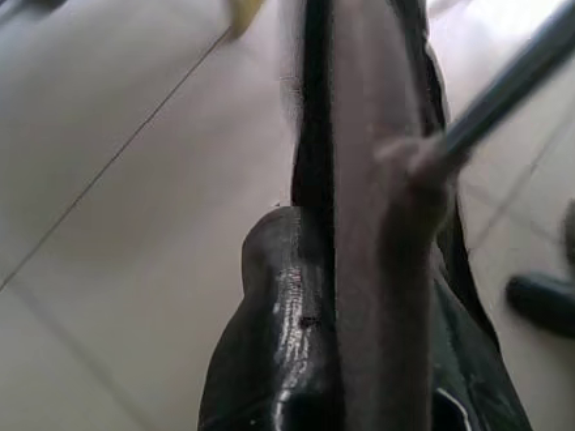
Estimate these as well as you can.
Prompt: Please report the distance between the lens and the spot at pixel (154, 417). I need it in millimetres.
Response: Relative to the camera, the spot at pixel (154, 417) sits at a depth of 797 millimetres.

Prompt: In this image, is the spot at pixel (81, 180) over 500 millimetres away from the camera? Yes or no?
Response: Yes.

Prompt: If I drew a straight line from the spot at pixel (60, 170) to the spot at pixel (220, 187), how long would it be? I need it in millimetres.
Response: The distance of the spot at pixel (60, 170) from the spot at pixel (220, 187) is about 291 millimetres.

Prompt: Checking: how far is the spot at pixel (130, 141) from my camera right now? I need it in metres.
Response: Relative to the camera, the spot at pixel (130, 141) sits at a depth of 0.908 metres.

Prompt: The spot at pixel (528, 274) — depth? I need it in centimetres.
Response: Seen from the camera, the spot at pixel (528, 274) lies at a depth of 80.6 centimetres.

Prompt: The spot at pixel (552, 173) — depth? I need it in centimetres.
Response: In camera coordinates, the spot at pixel (552, 173) has a depth of 85.3 centimetres.

